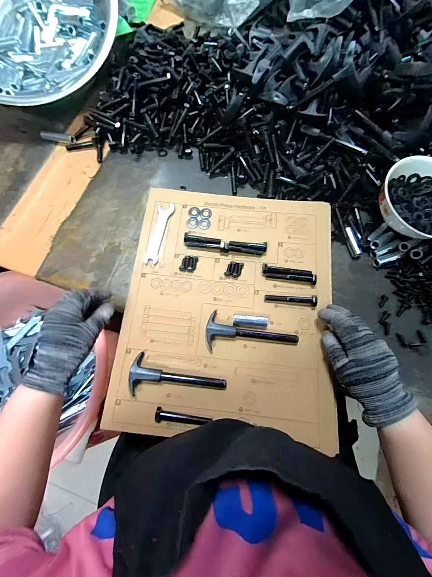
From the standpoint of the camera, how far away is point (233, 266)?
39.4cm

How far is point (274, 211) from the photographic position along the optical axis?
0.430 m

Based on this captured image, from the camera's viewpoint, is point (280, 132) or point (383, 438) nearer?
point (383, 438)

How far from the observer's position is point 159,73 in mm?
472

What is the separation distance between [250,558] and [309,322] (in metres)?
0.269

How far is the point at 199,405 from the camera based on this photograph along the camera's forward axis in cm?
34.4

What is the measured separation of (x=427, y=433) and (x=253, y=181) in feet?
1.423

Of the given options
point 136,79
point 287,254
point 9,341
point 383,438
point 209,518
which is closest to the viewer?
point 209,518

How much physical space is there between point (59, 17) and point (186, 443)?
793mm

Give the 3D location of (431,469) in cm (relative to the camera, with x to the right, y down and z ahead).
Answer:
(22.8, 19.1, 27.4)

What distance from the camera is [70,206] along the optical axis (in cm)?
46.1

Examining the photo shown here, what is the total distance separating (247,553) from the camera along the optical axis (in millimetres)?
171

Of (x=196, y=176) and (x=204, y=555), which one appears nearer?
(x=204, y=555)

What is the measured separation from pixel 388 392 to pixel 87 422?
461mm

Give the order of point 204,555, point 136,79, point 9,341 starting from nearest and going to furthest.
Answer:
1. point 204,555
2. point 136,79
3. point 9,341

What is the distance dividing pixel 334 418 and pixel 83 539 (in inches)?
11.97

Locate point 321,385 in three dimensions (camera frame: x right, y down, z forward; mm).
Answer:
(145, 133, 352)

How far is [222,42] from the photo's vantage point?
493 millimetres

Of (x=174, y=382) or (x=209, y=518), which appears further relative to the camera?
(x=174, y=382)

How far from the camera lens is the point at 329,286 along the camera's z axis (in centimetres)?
40.0

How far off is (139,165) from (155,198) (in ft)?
0.342

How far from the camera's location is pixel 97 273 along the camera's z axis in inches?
16.71

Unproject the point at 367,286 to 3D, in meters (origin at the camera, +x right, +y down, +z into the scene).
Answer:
(0.249, -0.003, 0.420)
